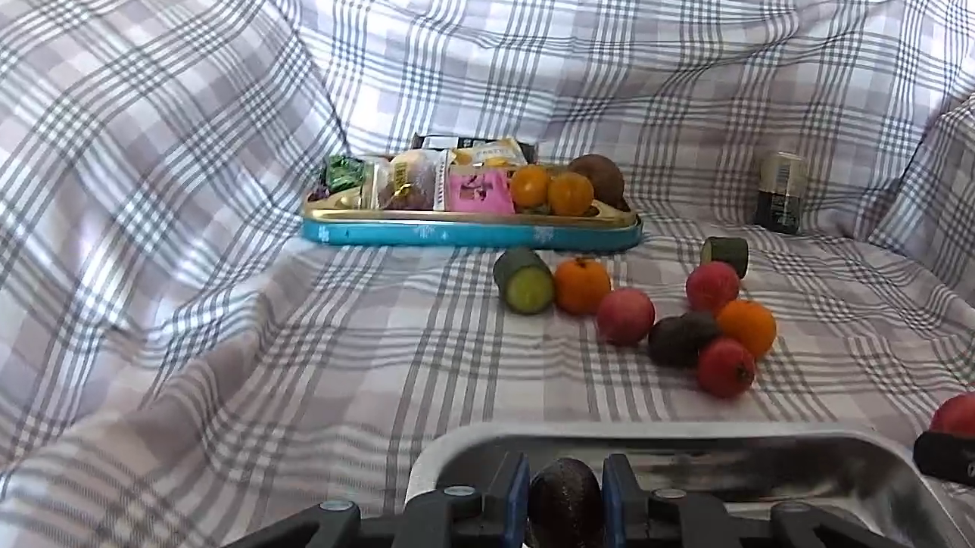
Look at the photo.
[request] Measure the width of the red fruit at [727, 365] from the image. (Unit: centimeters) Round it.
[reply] 3 cm.
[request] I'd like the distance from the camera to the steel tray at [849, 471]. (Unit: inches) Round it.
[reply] 11 in.
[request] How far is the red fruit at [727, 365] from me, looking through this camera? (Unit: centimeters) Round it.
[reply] 31 cm.
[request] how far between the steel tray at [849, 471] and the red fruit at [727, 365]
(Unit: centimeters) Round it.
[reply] 9 cm.
